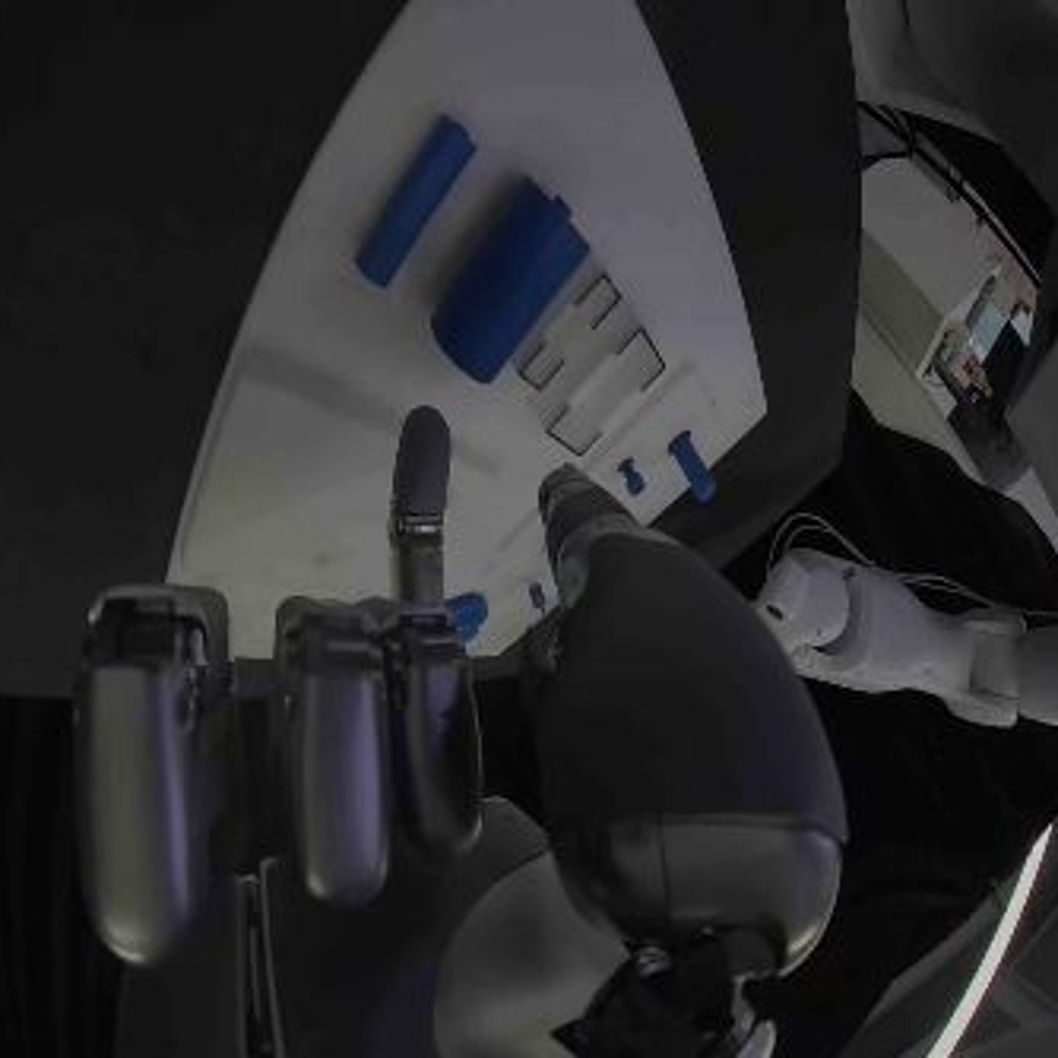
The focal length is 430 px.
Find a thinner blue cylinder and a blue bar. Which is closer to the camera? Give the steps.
Thinner blue cylinder: at (533, 254), depth ≈ 13.0 cm
Blue bar: at (448, 147), depth ≈ 10.7 cm
Comparison: 10.7 < 13.0
Answer: blue bar
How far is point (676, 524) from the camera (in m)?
0.439
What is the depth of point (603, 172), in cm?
14.2
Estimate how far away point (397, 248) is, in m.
0.126
